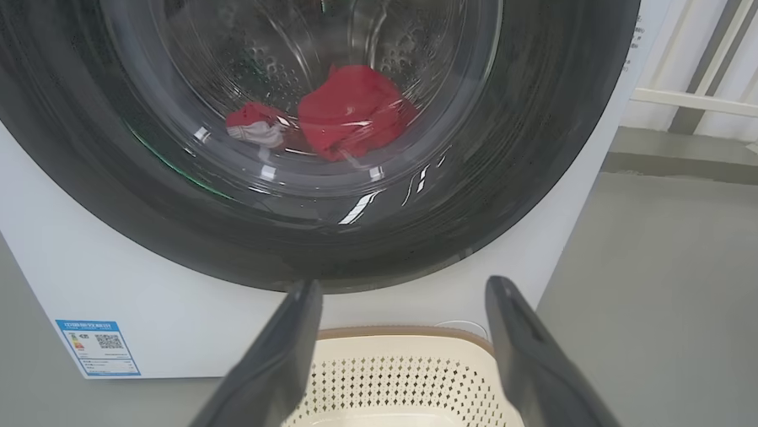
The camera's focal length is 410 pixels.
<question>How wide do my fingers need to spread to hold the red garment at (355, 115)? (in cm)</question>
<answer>11 centimetres.</answer>
